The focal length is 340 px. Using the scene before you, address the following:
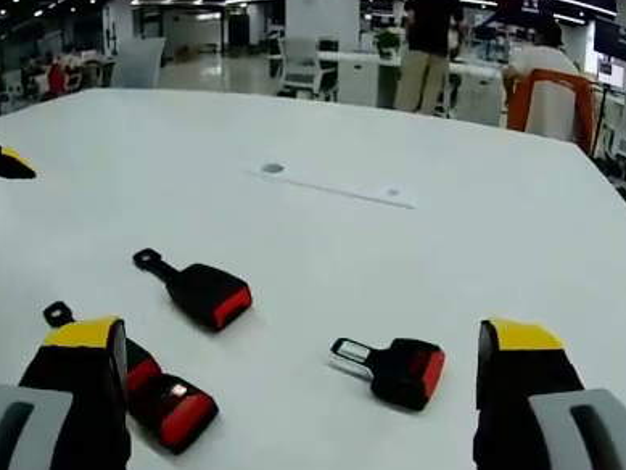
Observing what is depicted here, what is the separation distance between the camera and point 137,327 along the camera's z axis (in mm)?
283

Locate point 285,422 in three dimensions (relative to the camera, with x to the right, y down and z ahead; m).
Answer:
(-0.017, 0.139, 0.223)

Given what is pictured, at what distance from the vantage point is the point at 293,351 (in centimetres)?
28.1

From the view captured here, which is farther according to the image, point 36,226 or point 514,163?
point 514,163

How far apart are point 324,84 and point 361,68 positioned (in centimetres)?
40.3

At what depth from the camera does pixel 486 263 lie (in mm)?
383

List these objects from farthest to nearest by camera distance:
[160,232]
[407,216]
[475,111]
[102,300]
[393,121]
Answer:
[475,111], [393,121], [407,216], [160,232], [102,300]

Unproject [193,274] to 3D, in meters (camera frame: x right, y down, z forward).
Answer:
(-0.113, 0.041, 0.314)

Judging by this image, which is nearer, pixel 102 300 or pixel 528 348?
pixel 528 348

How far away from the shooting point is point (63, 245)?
0.370 meters

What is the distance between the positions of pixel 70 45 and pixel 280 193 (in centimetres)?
722.0

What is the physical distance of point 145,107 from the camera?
107.3 centimetres

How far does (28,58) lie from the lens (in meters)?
4.161

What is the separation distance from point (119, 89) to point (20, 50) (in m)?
5.710

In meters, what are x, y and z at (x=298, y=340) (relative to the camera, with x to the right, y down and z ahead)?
(-0.012, 0.093, 0.291)

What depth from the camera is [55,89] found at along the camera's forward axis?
408.2 centimetres

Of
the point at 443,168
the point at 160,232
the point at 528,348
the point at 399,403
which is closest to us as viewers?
the point at 528,348

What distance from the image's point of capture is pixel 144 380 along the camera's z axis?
8.53 inches

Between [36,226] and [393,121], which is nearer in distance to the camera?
[36,226]

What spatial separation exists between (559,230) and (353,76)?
9.747 ft

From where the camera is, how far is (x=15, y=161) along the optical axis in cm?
20.8

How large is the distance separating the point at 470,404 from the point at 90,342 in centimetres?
26.1

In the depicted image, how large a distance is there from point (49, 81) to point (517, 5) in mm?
6744
